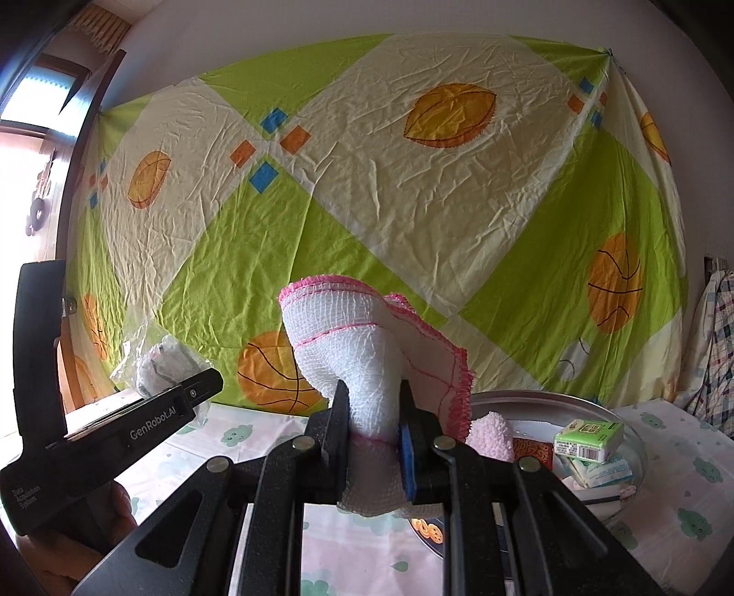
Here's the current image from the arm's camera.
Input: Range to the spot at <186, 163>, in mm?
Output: 366 millimetres
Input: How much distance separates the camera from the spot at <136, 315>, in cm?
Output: 42.0 centimetres
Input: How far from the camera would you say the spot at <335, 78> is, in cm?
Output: 32.1 centimetres
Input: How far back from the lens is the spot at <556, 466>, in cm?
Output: 23.3 centimetres
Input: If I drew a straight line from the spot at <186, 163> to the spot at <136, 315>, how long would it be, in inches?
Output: 12.2 inches
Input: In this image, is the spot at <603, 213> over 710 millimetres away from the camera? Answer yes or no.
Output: no
